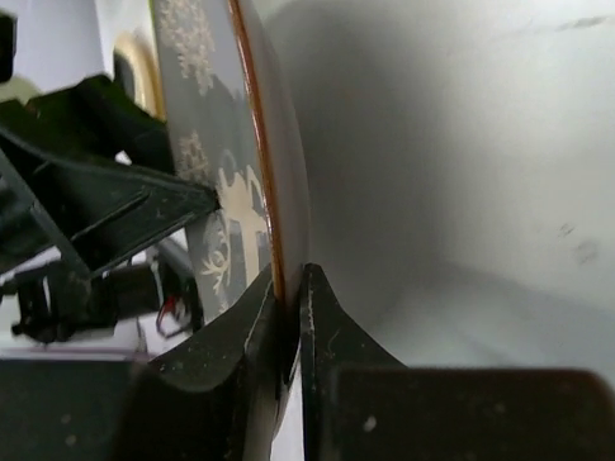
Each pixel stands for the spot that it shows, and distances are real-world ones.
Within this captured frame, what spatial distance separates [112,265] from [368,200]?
0.480ft

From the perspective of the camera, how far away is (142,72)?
0.48 m

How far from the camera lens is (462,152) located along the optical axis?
15.3cm

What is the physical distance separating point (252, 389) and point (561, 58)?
105 mm

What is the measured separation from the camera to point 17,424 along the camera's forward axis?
0.107 ft

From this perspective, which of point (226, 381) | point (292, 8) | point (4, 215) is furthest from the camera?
point (4, 215)

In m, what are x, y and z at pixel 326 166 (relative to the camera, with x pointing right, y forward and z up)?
(0.009, 0.228, 0.029)

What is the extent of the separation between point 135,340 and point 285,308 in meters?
0.81

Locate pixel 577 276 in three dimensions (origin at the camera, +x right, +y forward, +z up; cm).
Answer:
(7.0, 12.7, -1.2)

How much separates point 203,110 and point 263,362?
16.4 cm

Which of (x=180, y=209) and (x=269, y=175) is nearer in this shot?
(x=269, y=175)

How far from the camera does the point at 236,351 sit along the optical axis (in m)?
0.08

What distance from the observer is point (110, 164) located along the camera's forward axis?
251 mm

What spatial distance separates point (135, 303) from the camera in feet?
1.76

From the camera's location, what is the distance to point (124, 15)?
1.819 feet

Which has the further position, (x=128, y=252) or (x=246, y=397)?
(x=128, y=252)

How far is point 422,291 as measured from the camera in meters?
0.18

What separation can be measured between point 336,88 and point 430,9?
2.45 inches

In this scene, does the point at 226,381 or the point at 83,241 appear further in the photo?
the point at 83,241

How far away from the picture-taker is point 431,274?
177 millimetres

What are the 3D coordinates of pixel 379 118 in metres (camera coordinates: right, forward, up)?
(0.027, 0.186, 0.042)

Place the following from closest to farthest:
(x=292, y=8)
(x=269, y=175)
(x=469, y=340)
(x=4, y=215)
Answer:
1. (x=269, y=175)
2. (x=469, y=340)
3. (x=292, y=8)
4. (x=4, y=215)
